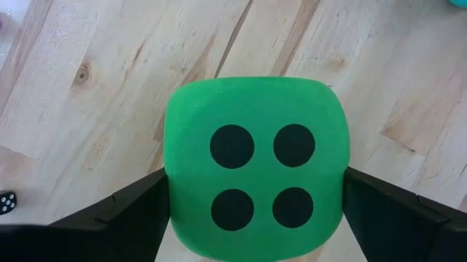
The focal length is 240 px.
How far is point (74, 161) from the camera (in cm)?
16.2
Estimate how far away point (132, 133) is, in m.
0.164
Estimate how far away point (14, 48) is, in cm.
15.4
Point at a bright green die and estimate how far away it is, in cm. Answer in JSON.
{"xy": [257, 140], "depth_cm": 9.0}
